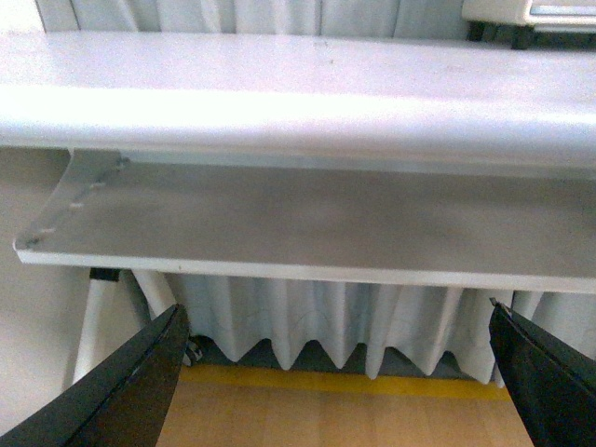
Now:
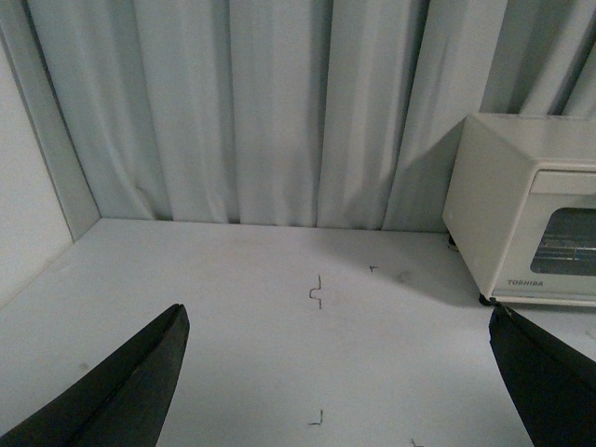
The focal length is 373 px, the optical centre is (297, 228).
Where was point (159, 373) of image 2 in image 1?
on the gripper
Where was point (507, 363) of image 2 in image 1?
on the gripper
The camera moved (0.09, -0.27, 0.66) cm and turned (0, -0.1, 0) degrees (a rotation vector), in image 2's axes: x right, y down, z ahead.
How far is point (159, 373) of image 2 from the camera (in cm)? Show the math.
In image 1: it moves with the camera, so can't triangulate
Estimated depth ≈ 8.3 cm
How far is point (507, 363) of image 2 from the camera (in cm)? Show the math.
In image 1: it moves with the camera, so can't triangulate
Estimated depth ≈ 9.2 cm
